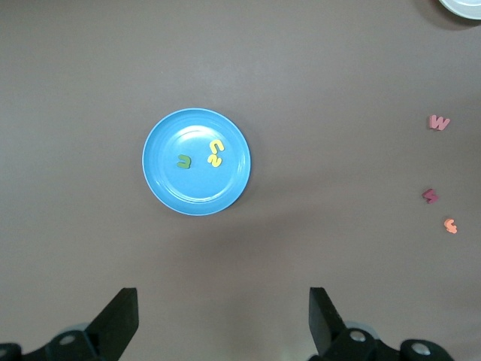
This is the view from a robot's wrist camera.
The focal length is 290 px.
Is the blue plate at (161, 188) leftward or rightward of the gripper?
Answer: left
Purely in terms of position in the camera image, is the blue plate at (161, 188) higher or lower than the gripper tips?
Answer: higher
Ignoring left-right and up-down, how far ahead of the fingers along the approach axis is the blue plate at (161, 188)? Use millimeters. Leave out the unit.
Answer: 386
